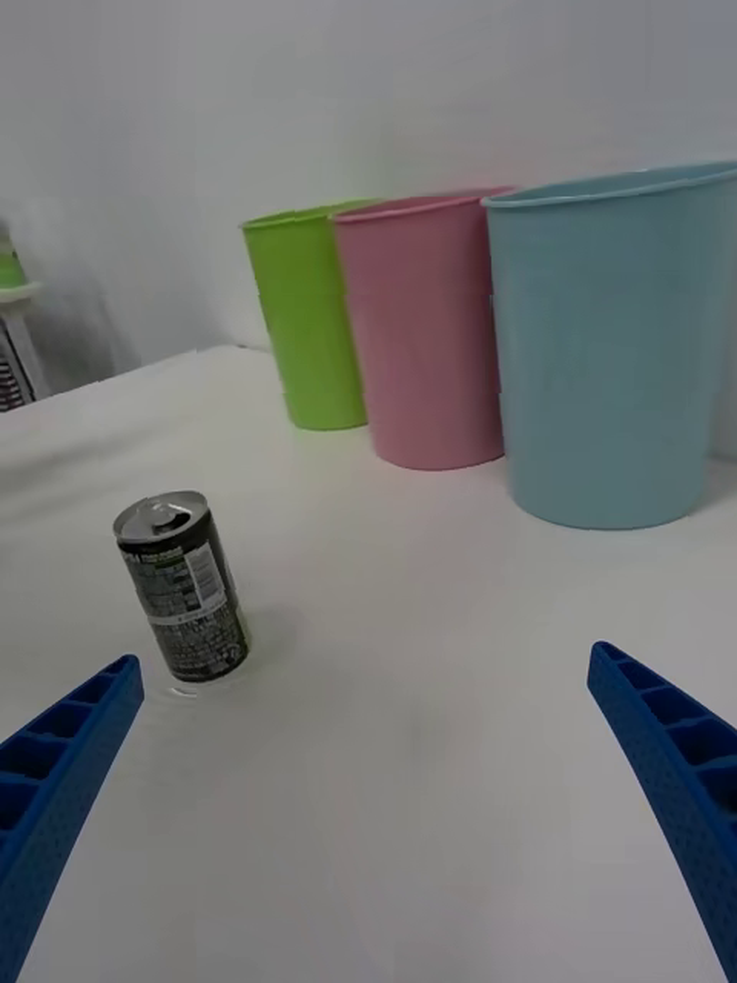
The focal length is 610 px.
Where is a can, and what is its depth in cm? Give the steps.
Location: (185, 589)
Edges: (153, 497), (214, 679)
Size in pixels = √((214 − 153)² + (679 − 497)²) = 192 px
Real size ≈ 11.2 cm
Depth = focal length × real size / size in pixels = 610 × 11.2 / 192 = 35.6 cm
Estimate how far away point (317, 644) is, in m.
0.372
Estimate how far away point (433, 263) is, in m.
0.461
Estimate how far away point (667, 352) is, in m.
0.364
